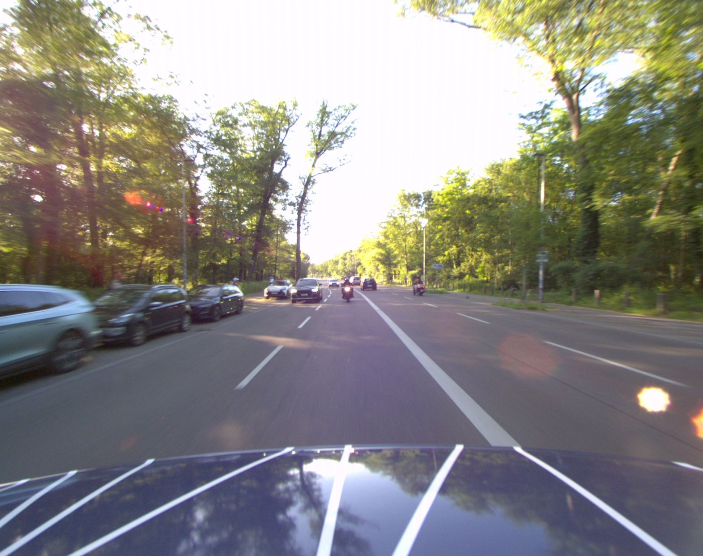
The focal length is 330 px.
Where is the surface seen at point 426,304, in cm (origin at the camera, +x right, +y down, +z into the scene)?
(424, 151, 1872)

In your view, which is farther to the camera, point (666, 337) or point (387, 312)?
point (387, 312)

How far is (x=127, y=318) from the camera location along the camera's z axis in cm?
799

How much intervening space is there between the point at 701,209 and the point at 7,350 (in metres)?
23.8

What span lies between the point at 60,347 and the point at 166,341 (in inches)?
153

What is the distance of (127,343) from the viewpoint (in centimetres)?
781

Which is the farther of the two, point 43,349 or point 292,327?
point 292,327

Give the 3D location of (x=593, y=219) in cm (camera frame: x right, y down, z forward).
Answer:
(1528, -369, 2101)

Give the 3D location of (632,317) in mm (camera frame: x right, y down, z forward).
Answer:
(11309, 1573, 13330)

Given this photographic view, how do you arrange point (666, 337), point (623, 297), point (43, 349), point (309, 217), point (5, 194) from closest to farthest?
1. point (43, 349)
2. point (666, 337)
3. point (5, 194)
4. point (623, 297)
5. point (309, 217)

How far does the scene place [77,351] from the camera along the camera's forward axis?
6.10 meters

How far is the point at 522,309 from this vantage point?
48.4ft

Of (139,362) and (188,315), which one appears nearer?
(139,362)

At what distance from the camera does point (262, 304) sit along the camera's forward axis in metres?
22.4

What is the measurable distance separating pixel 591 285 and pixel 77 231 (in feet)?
108

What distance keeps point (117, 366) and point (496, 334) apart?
30.3 feet

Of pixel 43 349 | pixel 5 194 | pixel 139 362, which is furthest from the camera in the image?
pixel 5 194

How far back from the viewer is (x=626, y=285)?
17.2 meters

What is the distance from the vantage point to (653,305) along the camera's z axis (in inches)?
546

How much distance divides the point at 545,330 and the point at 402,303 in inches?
418

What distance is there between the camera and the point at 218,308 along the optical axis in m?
13.3

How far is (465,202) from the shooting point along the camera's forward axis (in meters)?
45.7

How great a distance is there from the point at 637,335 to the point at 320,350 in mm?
8535
